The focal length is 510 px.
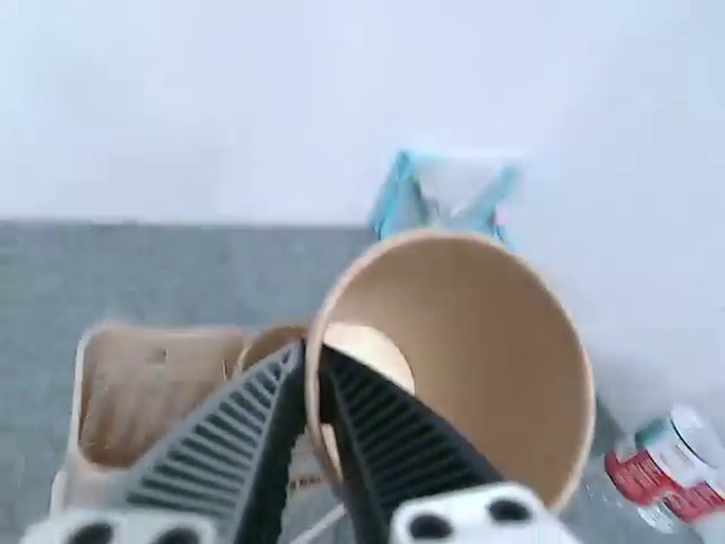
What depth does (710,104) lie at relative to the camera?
1.716ft

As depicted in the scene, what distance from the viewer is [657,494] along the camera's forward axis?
0.505 meters

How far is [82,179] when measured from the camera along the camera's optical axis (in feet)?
1.526

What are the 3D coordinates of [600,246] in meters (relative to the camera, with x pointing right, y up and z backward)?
(0.293, 0.035, -0.627)

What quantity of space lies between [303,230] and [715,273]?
0.442m

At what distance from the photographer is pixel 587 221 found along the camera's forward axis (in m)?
0.641

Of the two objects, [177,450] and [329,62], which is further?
[329,62]

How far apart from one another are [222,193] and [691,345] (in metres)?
0.525

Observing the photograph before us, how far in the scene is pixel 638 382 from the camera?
0.599 meters

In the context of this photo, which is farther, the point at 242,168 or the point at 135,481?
the point at 242,168

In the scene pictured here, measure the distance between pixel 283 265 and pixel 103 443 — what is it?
258mm

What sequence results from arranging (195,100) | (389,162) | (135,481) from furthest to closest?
(389,162) > (195,100) > (135,481)

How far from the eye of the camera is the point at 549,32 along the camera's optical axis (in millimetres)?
550

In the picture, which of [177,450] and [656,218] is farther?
[656,218]

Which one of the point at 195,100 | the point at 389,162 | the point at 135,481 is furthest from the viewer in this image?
the point at 389,162

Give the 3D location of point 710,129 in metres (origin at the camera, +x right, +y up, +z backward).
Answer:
(0.359, 0.149, -0.525)

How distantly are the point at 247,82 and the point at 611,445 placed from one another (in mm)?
532

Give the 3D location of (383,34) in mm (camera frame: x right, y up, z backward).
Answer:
(21, 222, -474)

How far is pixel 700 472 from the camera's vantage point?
478 millimetres

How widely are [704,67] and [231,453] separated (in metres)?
0.627

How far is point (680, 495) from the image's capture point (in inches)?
19.57

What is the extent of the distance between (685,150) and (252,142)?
1.490ft

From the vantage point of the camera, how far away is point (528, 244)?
712mm
